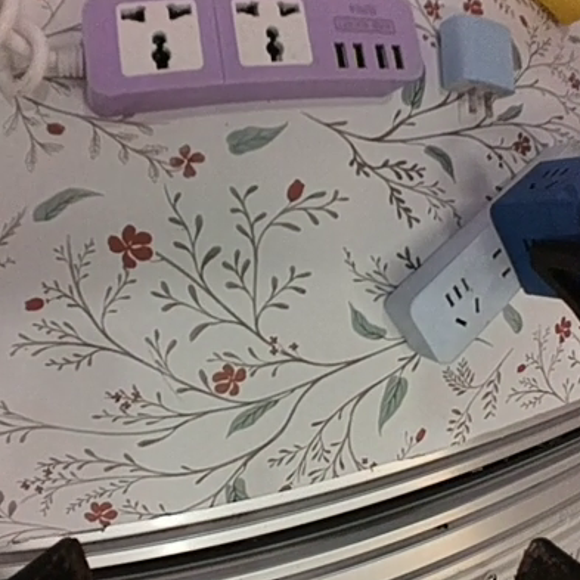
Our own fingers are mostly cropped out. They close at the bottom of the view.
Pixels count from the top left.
TCP approach offset of the blue cube @ [577, 199]: 14 centimeters
gripper move toward the purple power strip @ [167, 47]: left 6 centimeters; up 11 centimeters; forward 15 centimeters
end effector lateral offset to the blue cube @ [577, 199]: right 12 centimeters
